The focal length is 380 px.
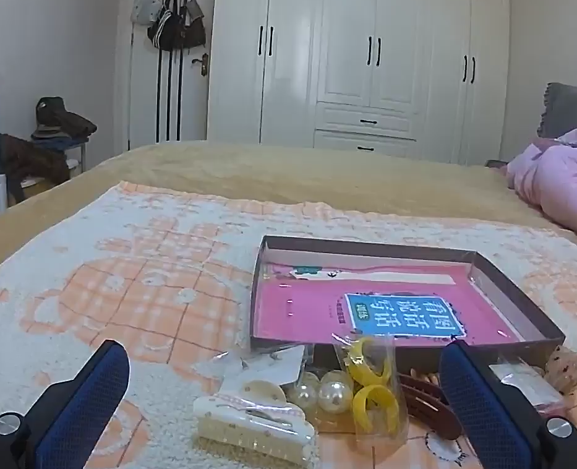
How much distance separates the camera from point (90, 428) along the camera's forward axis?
77 mm

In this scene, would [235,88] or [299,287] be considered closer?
[299,287]

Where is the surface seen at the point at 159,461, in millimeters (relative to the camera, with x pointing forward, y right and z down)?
(191, -78, 137)

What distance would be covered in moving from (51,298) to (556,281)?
0.70 metres

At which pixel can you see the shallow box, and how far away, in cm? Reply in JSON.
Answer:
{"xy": [517, 296], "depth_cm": 39.1}

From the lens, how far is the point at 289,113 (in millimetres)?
2725

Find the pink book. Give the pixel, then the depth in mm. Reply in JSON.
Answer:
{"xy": [326, 319], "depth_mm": 380}

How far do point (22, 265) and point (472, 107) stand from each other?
3120 millimetres

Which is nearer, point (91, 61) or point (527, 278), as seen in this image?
point (527, 278)

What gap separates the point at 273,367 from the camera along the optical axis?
255mm

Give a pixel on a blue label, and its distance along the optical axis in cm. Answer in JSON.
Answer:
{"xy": [401, 318], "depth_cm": 38.5}

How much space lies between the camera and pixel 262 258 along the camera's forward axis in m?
0.46

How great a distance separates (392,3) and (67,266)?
2.91 meters

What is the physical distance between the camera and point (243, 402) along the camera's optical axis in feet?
0.73

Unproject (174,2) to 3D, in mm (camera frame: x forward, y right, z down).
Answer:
(2807, -996, -2048)

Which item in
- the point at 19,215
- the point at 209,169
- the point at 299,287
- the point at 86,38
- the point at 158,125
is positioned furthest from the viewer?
the point at 158,125

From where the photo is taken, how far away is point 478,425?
3.14 inches

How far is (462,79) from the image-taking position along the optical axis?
103.39 inches

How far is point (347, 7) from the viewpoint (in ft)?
8.07

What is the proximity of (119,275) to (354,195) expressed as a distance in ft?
2.08
